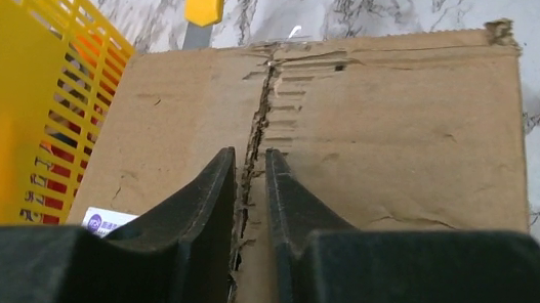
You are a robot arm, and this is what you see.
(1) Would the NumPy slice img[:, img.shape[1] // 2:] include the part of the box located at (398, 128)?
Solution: Yes
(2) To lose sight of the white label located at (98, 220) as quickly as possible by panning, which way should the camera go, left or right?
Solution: Right
